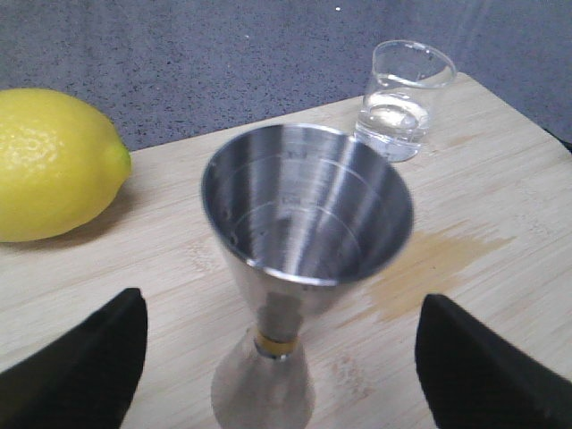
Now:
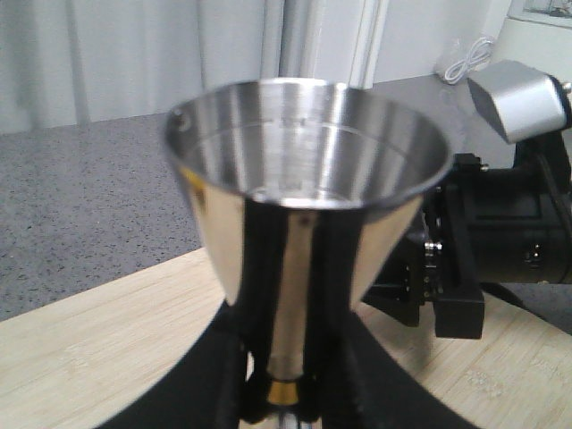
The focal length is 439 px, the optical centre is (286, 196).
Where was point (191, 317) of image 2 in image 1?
hidden
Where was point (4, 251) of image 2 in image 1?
[150, 82]
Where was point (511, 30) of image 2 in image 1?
out of view
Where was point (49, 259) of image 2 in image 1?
[189, 96]
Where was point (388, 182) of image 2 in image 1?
moved
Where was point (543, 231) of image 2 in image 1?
out of view
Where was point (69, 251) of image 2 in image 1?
[205, 91]
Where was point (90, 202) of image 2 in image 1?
[220, 44]
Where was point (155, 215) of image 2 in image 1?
[280, 66]
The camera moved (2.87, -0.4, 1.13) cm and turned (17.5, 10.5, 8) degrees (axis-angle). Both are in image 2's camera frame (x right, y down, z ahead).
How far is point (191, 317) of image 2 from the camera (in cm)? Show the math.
Match in image 1: hidden, so can't triangulate
Estimated depth ≈ 25.8 cm
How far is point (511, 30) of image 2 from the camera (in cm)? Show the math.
Match in image 1: out of view, so can't triangulate
Estimated depth ≈ 87.9 cm
